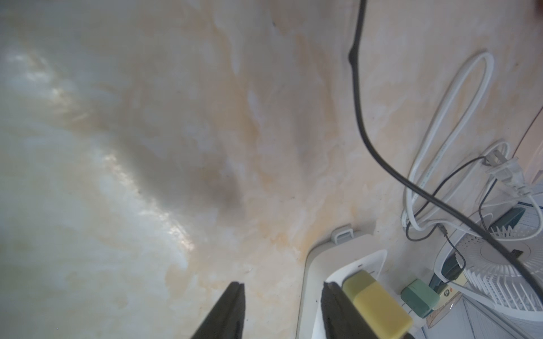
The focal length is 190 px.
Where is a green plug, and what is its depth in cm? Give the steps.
Location: (420, 298)
Endpoints: (410, 307), (430, 287)
Apparent size = √((430 − 410)² + (307 − 287)²) = 28 px
Actual size ≈ 5.2 cm
Distance = focal length × actual size ÷ apparent size = 190 × 5.2 ÷ 28 = 35.3 cm
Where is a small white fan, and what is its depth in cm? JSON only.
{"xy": [499, 263], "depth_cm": 28.8}
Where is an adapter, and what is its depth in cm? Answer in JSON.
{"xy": [375, 302], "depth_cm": 15.0}
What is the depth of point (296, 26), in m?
0.09
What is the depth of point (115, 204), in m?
0.09
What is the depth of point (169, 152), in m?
0.09
